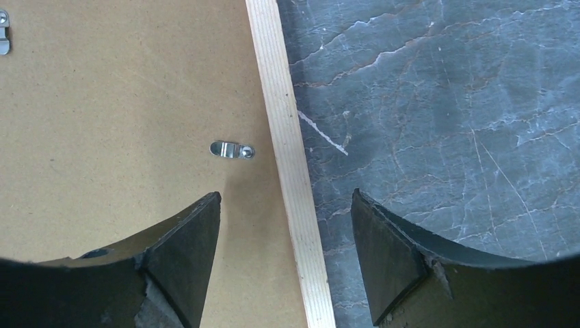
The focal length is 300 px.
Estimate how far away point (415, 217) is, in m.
0.176
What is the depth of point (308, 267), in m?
0.161
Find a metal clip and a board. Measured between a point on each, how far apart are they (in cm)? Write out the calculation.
Metal clip: at (232, 149), depth ≈ 16.5 cm
Board: at (123, 123), depth ≈ 16.2 cm
Offset across the image ≈ 6.1 cm
Depth offset = 16.5 − 16.2 = 0.3 cm
Straight-line distance = √(offset across the image² + depth offset²) = √(6.1² + 0.3²) = 6.1 cm
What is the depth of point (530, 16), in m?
0.166
